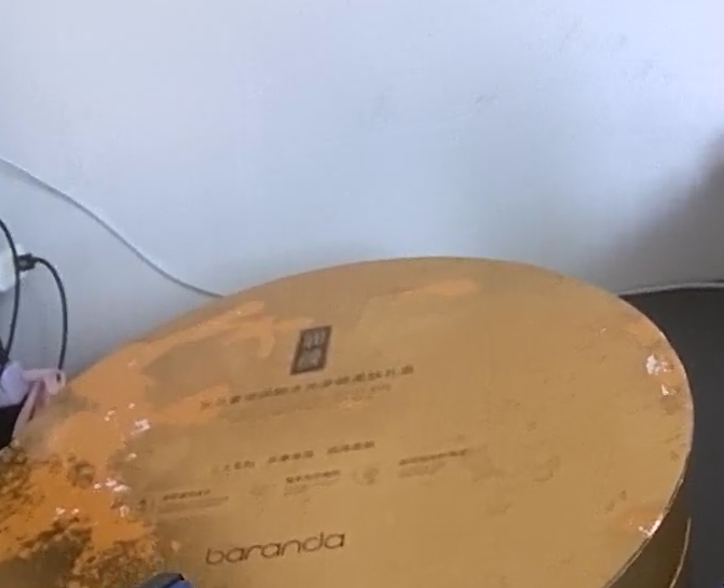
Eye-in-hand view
the spot at pixel (77, 255) camera distance (centimeters): 76
the spot at pixel (519, 120) camera range (centimeters): 67
estimated depth of the spot at pixel (619, 176) (centimeters): 68
